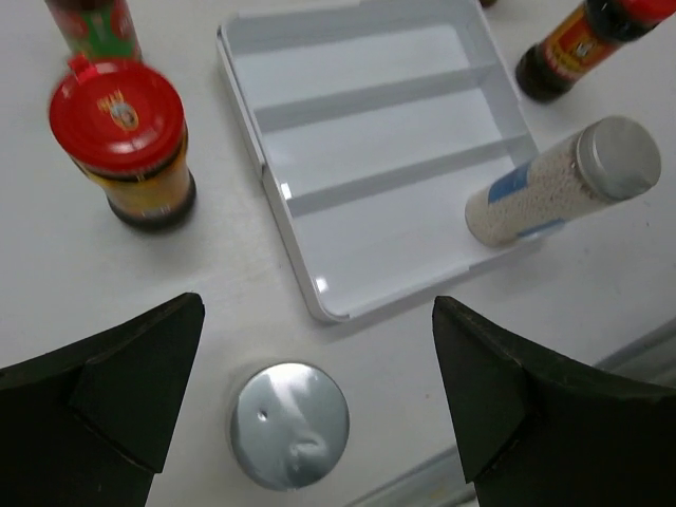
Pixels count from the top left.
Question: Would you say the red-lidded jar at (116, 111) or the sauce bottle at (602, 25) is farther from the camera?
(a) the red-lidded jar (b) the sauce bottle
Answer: b

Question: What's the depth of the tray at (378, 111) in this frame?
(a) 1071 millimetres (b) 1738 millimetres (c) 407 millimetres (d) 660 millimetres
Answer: c

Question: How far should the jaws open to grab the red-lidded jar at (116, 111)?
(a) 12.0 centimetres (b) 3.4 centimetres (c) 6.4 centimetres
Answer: c

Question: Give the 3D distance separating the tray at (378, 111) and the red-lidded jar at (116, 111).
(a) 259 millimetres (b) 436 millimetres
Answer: a

